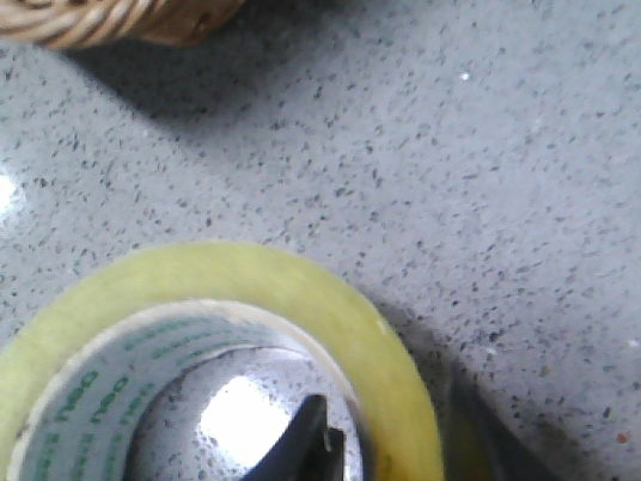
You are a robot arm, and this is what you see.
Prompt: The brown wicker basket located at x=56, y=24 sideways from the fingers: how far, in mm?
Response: 79 mm to the left

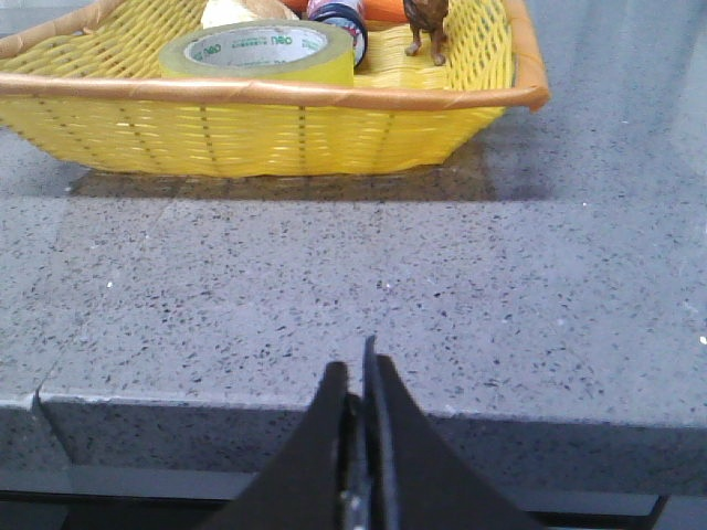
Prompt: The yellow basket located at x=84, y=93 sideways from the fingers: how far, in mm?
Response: 128 mm to the left

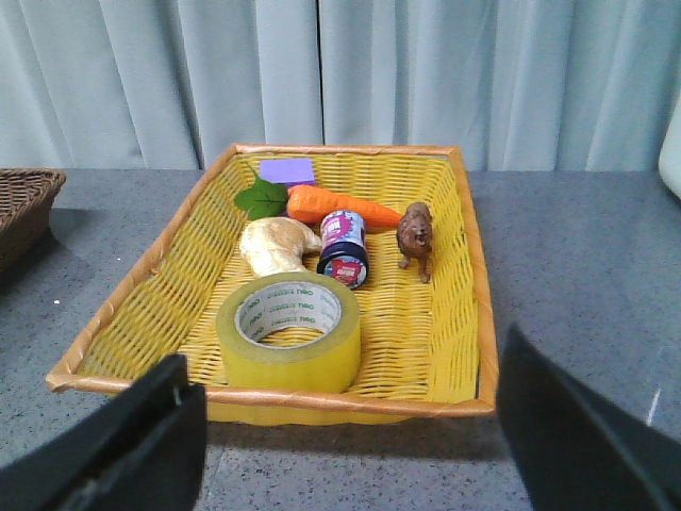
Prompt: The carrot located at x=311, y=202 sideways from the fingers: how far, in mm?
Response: 34 mm to the left

